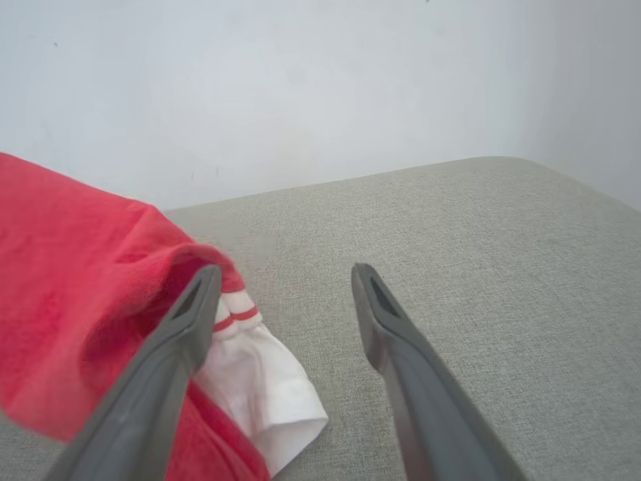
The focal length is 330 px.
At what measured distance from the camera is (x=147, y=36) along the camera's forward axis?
49.3cm

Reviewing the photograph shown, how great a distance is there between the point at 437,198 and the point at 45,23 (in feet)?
2.022

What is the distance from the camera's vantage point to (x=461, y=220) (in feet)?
1.021

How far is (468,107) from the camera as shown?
58.4cm

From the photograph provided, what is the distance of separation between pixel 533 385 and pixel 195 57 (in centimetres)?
58.2

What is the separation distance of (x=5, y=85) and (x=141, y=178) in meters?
0.248

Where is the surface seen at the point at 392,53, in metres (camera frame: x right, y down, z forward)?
(0.111, -0.291, 0.538)

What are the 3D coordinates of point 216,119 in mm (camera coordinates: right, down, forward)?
(-176, -203, 554)

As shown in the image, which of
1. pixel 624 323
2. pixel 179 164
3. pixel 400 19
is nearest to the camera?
pixel 624 323

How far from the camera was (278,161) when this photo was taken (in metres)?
0.595

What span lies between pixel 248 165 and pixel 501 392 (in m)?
0.525

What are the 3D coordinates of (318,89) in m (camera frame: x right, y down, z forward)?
(-0.004, -0.244, 0.550)

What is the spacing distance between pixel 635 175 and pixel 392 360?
857 mm

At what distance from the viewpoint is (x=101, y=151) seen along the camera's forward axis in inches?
21.87

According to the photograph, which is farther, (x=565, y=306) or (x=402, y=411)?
(x=565, y=306)

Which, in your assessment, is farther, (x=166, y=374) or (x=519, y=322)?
(x=519, y=322)

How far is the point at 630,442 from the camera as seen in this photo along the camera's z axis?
145 millimetres

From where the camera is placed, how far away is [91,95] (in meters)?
0.517

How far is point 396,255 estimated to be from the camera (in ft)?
0.896

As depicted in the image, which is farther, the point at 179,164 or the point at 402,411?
the point at 179,164

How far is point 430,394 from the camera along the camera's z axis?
6.6 centimetres

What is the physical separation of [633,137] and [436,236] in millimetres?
619

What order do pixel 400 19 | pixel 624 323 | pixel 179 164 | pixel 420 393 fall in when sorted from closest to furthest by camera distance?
1. pixel 420 393
2. pixel 624 323
3. pixel 400 19
4. pixel 179 164
